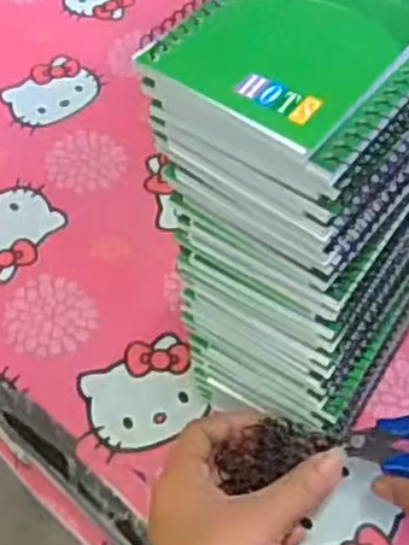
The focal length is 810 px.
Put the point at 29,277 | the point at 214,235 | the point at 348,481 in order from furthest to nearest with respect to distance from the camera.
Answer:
the point at 29,277 > the point at 348,481 > the point at 214,235

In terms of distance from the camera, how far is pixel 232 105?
0.282m

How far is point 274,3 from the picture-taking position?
0.313 metres

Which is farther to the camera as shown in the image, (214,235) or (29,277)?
(29,277)

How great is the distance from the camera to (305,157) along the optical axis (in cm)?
27.0

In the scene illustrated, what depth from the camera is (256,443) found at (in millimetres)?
446

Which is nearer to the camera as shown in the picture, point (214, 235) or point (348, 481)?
point (214, 235)

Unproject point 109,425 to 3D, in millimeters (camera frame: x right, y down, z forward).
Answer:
(-60, 96, 526)

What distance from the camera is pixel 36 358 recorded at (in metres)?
0.559

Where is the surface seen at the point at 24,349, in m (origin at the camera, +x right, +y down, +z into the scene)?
(-0.122, 0.051, 0.563)

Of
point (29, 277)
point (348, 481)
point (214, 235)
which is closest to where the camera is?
point (214, 235)

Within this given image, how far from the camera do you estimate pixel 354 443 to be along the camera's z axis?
1.450 feet

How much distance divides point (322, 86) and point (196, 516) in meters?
0.227

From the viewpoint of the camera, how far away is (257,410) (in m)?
0.465

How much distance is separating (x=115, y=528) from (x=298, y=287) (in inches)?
8.72

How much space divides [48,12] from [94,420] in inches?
16.74

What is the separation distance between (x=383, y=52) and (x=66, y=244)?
0.366m

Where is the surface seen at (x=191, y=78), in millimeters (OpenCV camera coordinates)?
(-5, -71, 290)

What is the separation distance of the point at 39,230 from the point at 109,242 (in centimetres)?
5.7

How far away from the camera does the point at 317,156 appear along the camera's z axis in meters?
0.271

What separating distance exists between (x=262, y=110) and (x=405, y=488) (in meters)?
0.237

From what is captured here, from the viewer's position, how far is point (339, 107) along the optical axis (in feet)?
0.906
